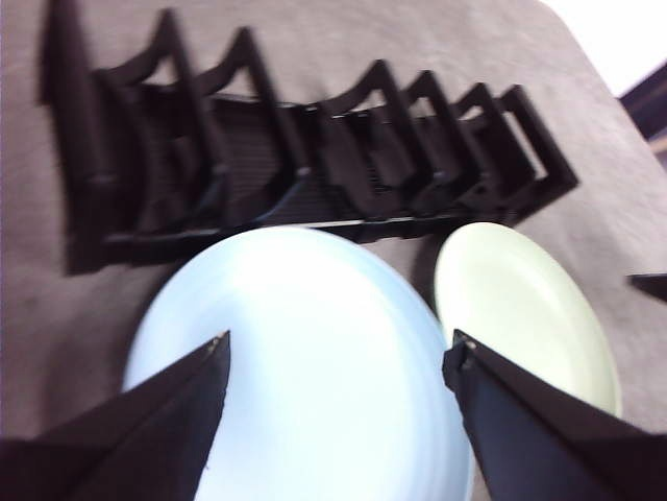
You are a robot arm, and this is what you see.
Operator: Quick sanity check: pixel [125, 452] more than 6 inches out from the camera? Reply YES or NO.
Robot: NO
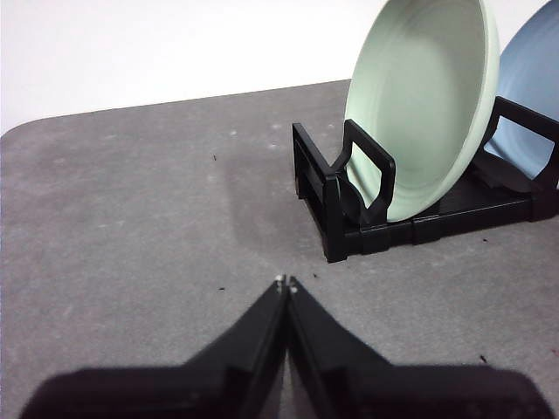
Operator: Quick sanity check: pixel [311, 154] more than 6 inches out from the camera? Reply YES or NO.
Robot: YES
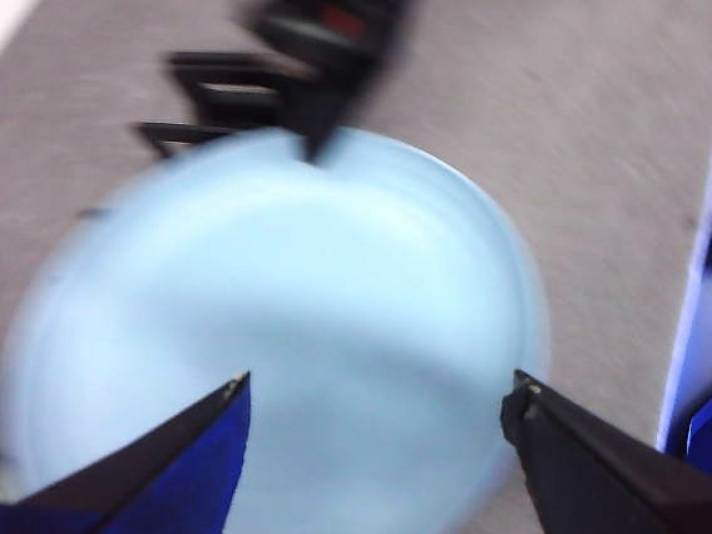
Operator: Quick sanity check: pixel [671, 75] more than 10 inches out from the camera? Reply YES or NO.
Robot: YES
